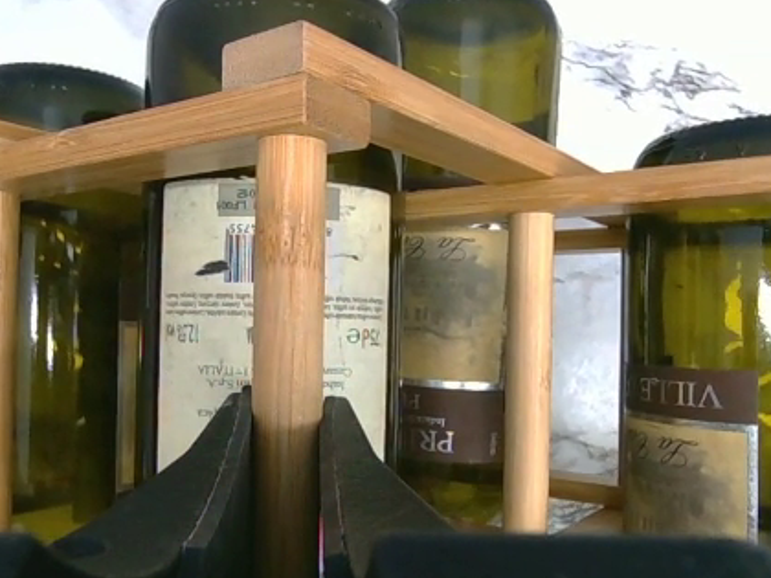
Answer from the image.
**Question:** Would a person carrying the green wine bottle at pixel (x=83, y=239) over to the wine rack at pixel (x=303, y=96) have to move it toward the right or the left side of the photo?
**Answer:** right

**Question:** Okay, so there's the wine rack at pixel (x=303, y=96). Is the green wine bottle at pixel (x=83, y=239) closer to the camera than that, or farther?
**Answer:** farther

**Question:** in the photo, does the green wine bottle at pixel (x=83, y=239) have to go down or up to get to the wine rack at pixel (x=303, y=96)?
**Answer:** up

